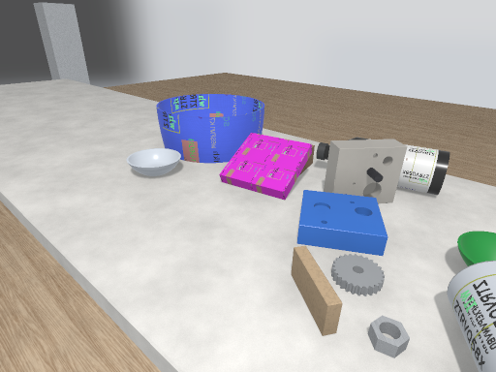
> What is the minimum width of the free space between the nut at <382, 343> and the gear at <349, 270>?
0.034 meters
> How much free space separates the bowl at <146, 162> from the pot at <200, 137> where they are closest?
0.016 meters
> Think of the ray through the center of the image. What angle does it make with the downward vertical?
63 degrees
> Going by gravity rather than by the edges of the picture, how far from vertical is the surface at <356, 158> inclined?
0 degrees
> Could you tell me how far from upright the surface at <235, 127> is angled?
3 degrees
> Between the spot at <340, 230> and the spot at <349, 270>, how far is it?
0.051 meters
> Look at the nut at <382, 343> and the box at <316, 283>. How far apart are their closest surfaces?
0.027 meters
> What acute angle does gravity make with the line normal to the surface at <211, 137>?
86 degrees
